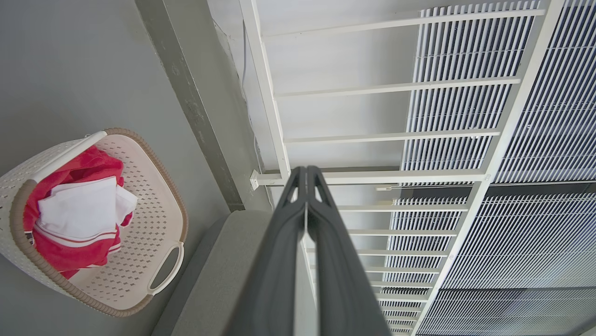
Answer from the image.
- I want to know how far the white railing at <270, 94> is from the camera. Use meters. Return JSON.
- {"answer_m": 0.782}
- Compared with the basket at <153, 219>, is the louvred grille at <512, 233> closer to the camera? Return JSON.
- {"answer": false}
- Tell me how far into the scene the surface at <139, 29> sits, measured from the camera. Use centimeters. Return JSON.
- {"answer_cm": 55.3}
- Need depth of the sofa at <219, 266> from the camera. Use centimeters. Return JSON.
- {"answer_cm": 59.9}
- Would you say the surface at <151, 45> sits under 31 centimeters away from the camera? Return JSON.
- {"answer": false}
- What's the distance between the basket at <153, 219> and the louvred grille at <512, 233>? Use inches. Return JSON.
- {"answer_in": 62.3}
